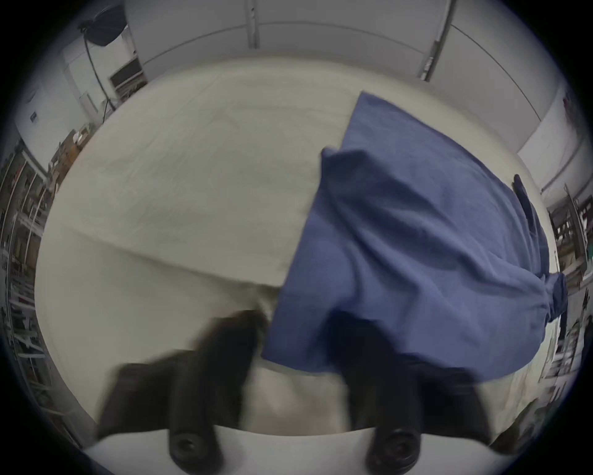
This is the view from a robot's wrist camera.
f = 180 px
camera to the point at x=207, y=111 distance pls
Maybe 0.193 m.
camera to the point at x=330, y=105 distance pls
Maybe 0.202 m.
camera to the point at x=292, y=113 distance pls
Maybe 0.195 m.
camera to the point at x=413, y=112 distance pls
Maybe 0.222 m.
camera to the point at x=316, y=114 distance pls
Maybe 0.196 m.
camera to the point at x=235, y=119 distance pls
Maybe 0.190 m.
